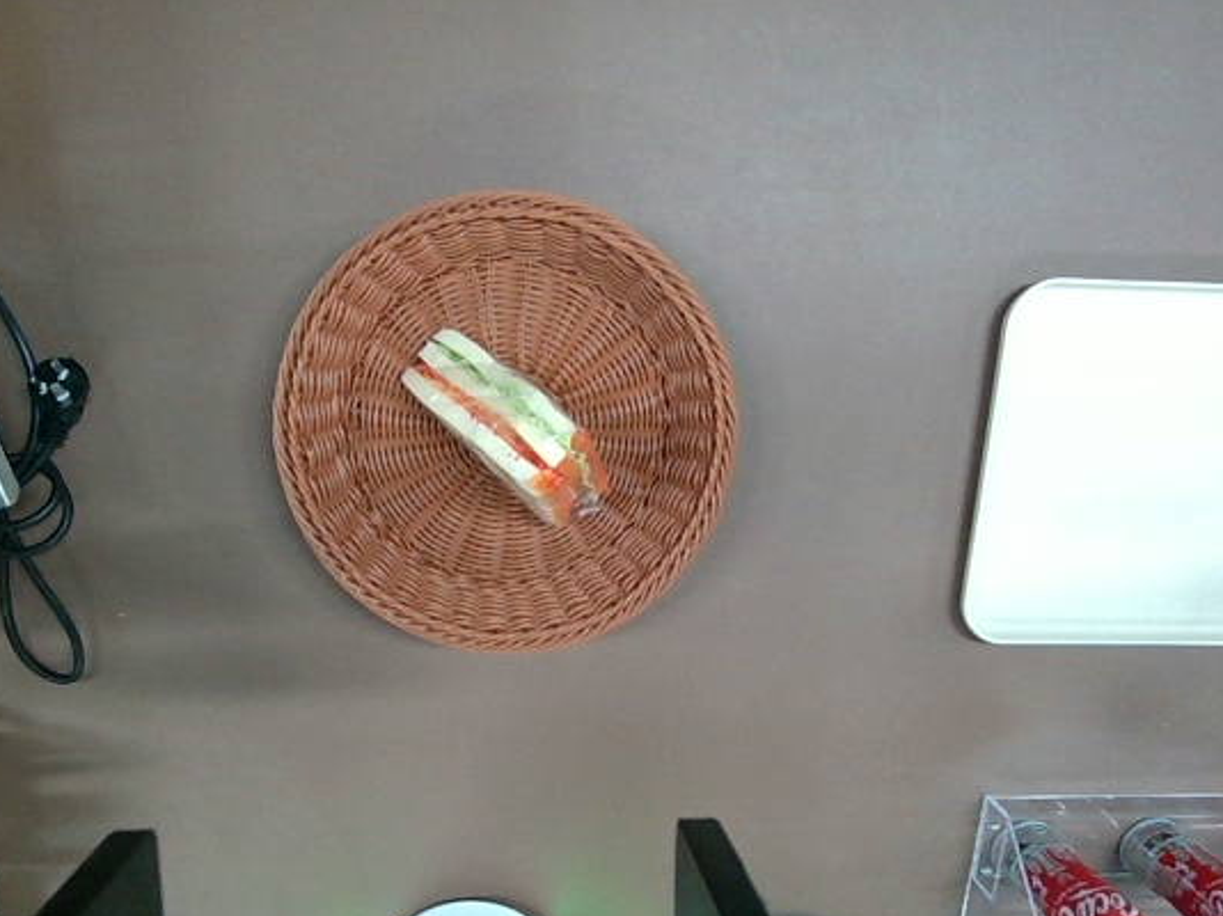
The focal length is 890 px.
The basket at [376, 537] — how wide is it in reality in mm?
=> 292 mm.
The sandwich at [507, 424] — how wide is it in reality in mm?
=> 54 mm.
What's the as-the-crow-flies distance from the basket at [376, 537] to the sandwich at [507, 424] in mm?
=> 148 mm.
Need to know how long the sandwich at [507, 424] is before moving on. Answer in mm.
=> 154 mm.
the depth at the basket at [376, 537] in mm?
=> 607 mm.
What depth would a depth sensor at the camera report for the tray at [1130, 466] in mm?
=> 640 mm.
